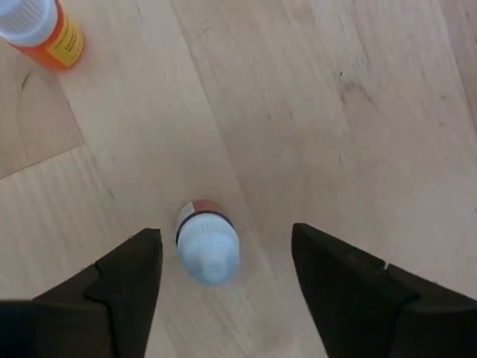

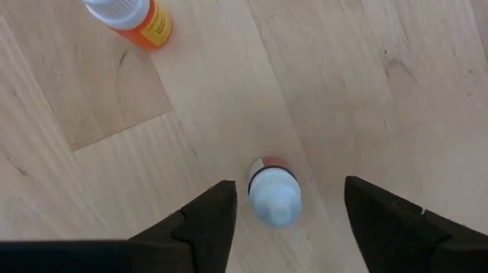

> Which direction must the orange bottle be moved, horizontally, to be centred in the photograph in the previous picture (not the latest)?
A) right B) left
A
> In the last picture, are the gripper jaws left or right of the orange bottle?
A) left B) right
B
